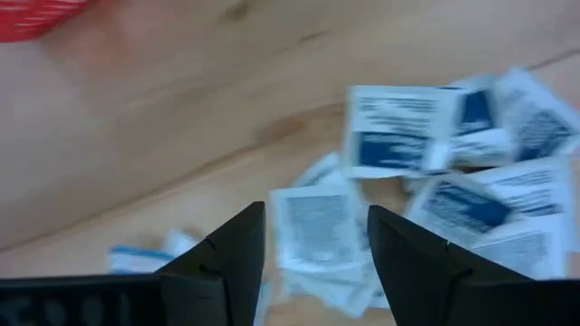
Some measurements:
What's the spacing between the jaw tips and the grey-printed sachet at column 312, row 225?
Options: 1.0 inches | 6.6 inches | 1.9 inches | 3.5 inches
1.9 inches

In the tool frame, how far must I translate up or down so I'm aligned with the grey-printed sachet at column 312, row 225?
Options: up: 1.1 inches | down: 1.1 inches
down: 1.1 inches

